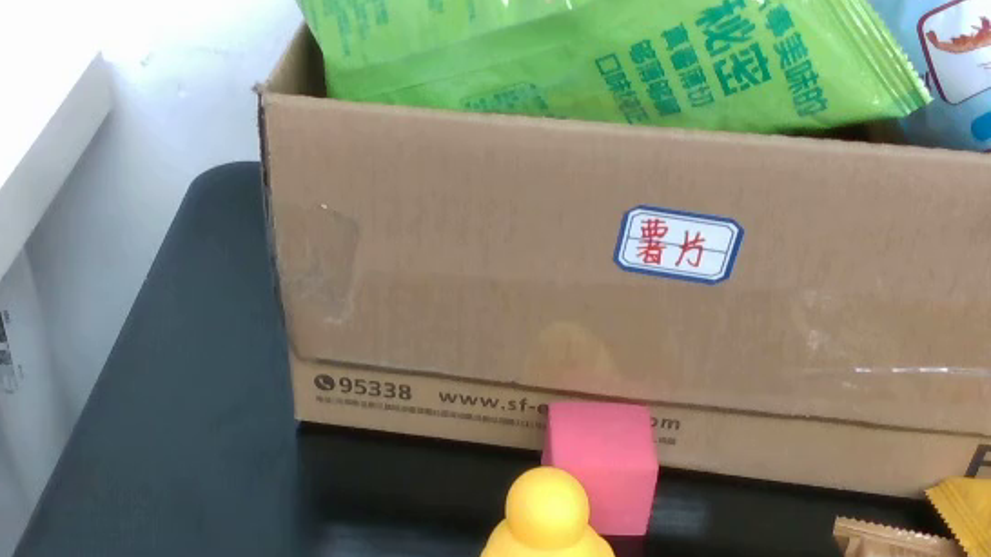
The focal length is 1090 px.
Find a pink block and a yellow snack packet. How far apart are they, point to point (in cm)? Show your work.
Pink block: pixel (601, 441), depth ≈ 39.8 cm
Yellow snack packet: pixel (961, 499), depth ≈ 39.9 cm
Offset in the image plane ≈ 13.1 cm
Depth offset = 39.9 − 39.8 = 0.1 cm
Distance = √(offset in the image plane² + depth offset²) = √(13.1² + 0.1²) = 13.1 cm
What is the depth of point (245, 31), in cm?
57.4
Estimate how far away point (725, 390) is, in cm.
39.9
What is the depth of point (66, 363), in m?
0.696
